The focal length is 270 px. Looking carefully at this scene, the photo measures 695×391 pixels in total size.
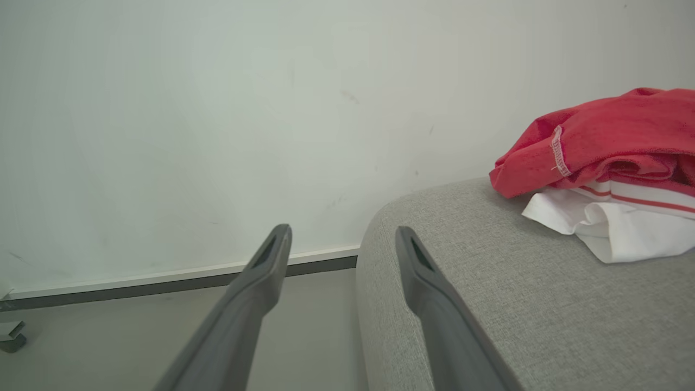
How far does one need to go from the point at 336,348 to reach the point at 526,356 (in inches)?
17.91

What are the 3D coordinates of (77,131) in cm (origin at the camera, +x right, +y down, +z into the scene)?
(-53.9, -17.2, 50.4)

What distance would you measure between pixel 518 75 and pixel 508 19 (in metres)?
0.105

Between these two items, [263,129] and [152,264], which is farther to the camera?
[152,264]

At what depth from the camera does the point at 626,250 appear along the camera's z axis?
173 mm

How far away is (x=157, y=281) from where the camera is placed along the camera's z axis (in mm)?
699

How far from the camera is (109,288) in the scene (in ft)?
2.290

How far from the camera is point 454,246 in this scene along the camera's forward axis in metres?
0.244

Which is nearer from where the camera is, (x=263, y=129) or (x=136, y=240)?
(x=263, y=129)

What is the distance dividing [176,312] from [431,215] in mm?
696

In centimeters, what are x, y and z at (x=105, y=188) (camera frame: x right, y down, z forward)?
(-53.6, -6.3, 56.9)

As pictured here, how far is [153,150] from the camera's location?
536 millimetres

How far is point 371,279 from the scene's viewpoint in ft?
0.976

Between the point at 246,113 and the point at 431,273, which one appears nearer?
the point at 431,273

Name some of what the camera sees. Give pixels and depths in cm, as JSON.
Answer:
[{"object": "dark baseboard", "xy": [163, 287], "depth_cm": 72.4}, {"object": "seat", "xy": [516, 315], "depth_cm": 17.4}]

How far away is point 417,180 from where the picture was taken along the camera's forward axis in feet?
2.022

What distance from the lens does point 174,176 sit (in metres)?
0.569

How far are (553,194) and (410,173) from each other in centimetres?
39.2
